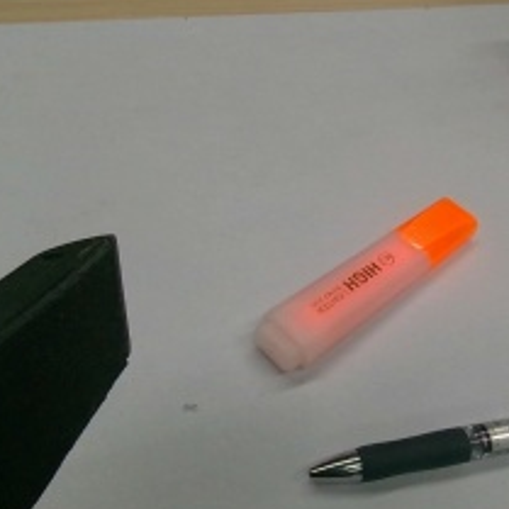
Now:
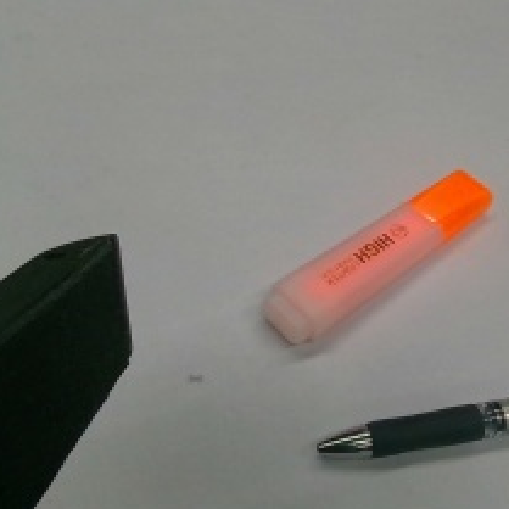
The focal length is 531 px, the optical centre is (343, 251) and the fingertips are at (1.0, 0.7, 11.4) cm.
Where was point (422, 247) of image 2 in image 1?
[409, 273]
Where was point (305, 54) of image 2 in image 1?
[296, 89]
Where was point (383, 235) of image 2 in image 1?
[371, 263]
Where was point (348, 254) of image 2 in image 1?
[338, 283]
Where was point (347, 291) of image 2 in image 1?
[336, 318]
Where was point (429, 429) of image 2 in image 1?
[417, 453]
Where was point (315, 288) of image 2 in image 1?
[306, 317]
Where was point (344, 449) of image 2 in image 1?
[336, 473]
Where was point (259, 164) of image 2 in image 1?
[251, 196]
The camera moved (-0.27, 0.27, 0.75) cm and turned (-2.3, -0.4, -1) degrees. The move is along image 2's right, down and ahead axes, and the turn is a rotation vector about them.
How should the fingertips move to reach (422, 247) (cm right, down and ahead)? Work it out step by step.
Match in image 1: (409, 273)
Lens distortion: small, but the shift is too small to rely on once the turn is undone
Estimated depth: about 21.7 cm
Right of the camera = (x - centre x) * depth / focal length = (422 - 343) * 21.7 / 531 = 3.2 cm
Down from the camera = (y - centre y) * depth / focal length = (247 - 251) * 21.7 / 531 = -0.2 cm
From the fingertips = (right, down, depth) - fingertips = (3.2, -0.2, 21.7) - (1.0, 0.7, 11.4) = (2.2, -0.9, 10.3) cm
Is that point where the fingertips would close? no
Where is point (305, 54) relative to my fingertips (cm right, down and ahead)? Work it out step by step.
Match in image 1: (296, 89)
Lens distortion: small, but the shift is too small to rely on once the turn is undone
Estimated depth: about 31.6 cm
Right of the camera = (x - centre x) * depth / focal length = (305 - 343) * 31.6 / 531 = -2.3 cm
Down from the camera = (y - centre y) * depth / focal length = (54 - 251) * 31.6 / 531 = -11.7 cm
From the fingertips = (right, down, depth) - fingertips = (-2.3, -11.7, 31.6) - (1.0, 0.7, 11.4) = (-3.3, -12.4, 20.2) cm
Is that point where the fingertips would close? no
